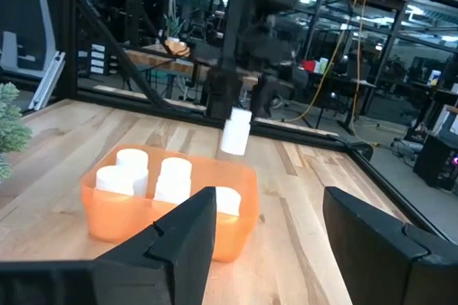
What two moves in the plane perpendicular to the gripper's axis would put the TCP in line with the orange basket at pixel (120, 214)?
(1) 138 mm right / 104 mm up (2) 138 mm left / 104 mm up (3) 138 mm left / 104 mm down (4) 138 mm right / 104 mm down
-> 3
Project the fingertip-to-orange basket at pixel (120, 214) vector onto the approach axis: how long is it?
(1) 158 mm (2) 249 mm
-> 1
